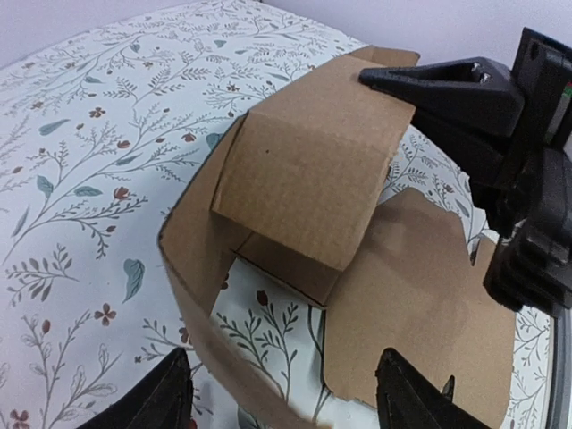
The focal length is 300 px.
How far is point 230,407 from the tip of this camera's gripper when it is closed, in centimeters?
6.6

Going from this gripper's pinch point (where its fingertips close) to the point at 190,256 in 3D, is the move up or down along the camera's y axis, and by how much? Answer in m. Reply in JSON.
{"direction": "up", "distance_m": 0.036}

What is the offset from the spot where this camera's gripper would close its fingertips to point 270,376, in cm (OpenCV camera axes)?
(-0.7, 3.6, 5.2)

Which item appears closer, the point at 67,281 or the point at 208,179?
the point at 208,179

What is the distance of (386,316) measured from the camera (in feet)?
0.592

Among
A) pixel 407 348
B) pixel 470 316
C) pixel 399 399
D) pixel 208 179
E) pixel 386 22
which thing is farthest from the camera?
pixel 386 22

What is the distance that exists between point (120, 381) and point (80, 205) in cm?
12.1

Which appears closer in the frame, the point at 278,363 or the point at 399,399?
the point at 399,399

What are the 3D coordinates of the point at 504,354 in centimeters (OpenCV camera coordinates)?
(17.2, 11.3, 17.6)

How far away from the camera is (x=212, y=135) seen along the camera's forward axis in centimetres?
25.1

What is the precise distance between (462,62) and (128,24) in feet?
1.574

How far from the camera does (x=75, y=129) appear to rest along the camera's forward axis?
0.222 metres

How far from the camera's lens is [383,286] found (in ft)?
0.638

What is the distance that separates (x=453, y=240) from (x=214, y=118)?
0.791ft

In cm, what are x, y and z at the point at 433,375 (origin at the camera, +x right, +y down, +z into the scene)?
(9.6, 10.6, 15.9)

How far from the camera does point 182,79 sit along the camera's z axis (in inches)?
11.84

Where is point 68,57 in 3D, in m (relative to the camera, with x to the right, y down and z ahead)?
(-0.282, -0.199, 0.296)

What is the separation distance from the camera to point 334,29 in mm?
590

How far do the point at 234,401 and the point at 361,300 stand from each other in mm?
99

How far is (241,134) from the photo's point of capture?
11.0 centimetres

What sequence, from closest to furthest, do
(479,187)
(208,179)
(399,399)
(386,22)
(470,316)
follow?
(399,399) → (208,179) → (479,187) → (470,316) → (386,22)

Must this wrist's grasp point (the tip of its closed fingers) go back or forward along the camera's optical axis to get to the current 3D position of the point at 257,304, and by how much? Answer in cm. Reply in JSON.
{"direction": "forward", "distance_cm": 7.7}

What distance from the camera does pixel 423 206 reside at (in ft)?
0.839

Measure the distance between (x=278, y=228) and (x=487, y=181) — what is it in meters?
0.101

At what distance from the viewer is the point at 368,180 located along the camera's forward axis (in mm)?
94

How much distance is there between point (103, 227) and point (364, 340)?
179mm

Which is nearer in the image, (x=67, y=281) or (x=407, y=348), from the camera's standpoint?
(x=67, y=281)
